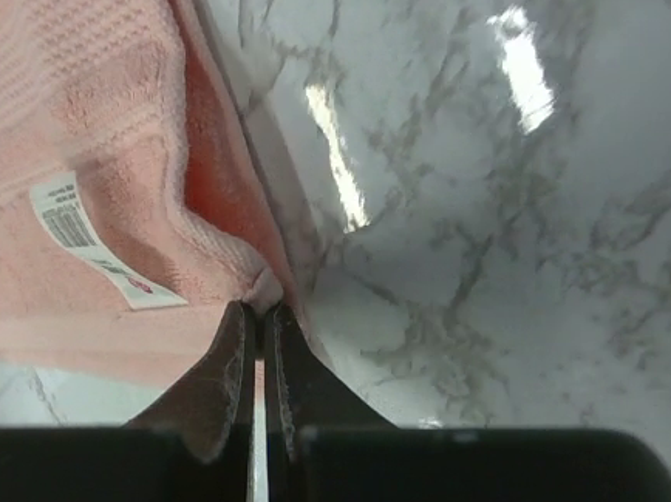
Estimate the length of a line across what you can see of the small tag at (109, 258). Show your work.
Physical span ≈ 5.4 cm
Edge pixels: (43, 182), (150, 306)
Apparent span = √((150 − 43)² + (306 − 182)²) = 164 px
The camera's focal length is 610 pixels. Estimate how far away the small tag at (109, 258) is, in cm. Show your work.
Distance = focal length × physical span / apparent span = 610 × 5.4 / 164 = 20.1 cm
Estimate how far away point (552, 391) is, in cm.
11.4
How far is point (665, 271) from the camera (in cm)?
9.3
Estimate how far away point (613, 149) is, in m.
0.091
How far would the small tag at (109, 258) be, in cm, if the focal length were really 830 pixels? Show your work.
Distance = focal length × physical span / apparent span = 830 × 5.4 / 164 = 27.3 cm
